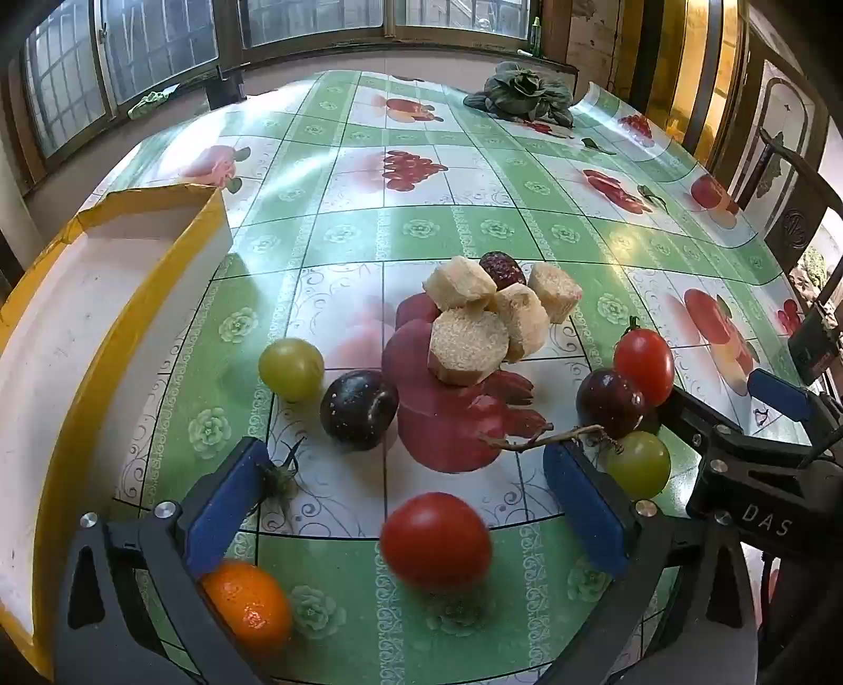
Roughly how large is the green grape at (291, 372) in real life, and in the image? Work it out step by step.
Real span ≈ 2.4 cm
Endpoints: (291, 338), (291, 401)
Span in the image = 401 − 338 = 63 px
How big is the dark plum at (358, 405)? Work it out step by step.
Real span ≈ 2.7 cm
Endpoints: (340, 442), (376, 371)
Span in the image = √((376 − 340)² + (442 − 371)²) = 80 px
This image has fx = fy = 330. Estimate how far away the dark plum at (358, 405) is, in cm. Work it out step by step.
Distance from the camera = focal length × real span / span in the image = 330 × 2.7 / 80 = 11.1 cm
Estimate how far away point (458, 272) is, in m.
0.13
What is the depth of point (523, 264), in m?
0.17
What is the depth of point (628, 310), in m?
0.15
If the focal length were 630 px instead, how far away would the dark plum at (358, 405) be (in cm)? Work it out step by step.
Distance from the camera = focal length × real span / span in the image = 630 × 2.7 / 80 = 21.3 cm
